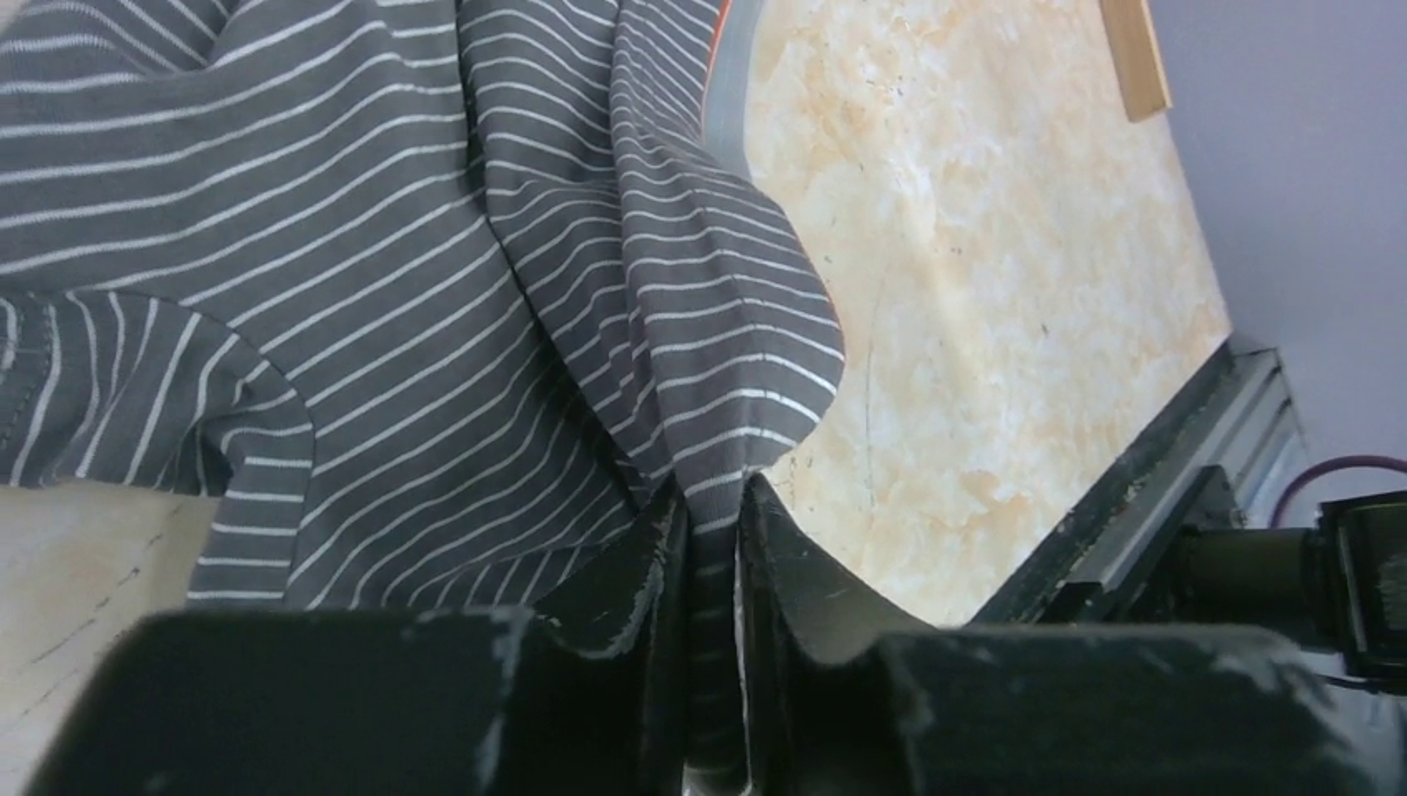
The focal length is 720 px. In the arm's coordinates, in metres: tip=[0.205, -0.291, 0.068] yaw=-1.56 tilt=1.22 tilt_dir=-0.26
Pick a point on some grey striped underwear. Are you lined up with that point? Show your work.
Grey striped underwear: at (407, 299)
Spot straight below the gripper: (625, 507)
Offset right in the image ~ -0.058 m
Offset up in the image ~ 0.039 m
Image right, in the arm's axes = (cos(yaw), sin(yaw)) = (cos(-1.56), sin(-1.56)) = (0.011, -1.000)
Image up, in the arm's axes = (-sin(yaw), cos(yaw)) = (1.000, 0.011)
Move = offset right * image right + offset up * image up = -0.058 * (0.011, -1.000) + 0.039 * (1.000, 0.011) = (0.038, 0.058) m
Target = tip + move = (0.205, -0.291) + (0.038, 0.058) = (0.243, -0.233) m
Length of the move = sqrt(0.038**2 + 0.058**2) = 0.069 m
Lined up (within 0.02 m)? 0.069 >= 0.02, so no
